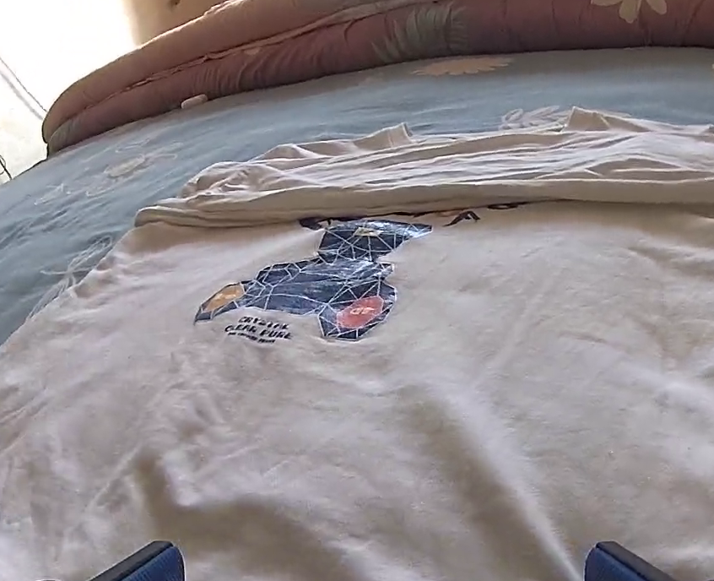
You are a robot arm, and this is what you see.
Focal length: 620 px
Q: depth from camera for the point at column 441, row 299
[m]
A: 0.271
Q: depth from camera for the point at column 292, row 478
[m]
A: 0.192
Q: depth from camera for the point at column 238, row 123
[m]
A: 0.845
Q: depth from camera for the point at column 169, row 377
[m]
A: 0.265
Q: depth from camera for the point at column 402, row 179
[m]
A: 0.416
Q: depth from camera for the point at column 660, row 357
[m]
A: 0.200
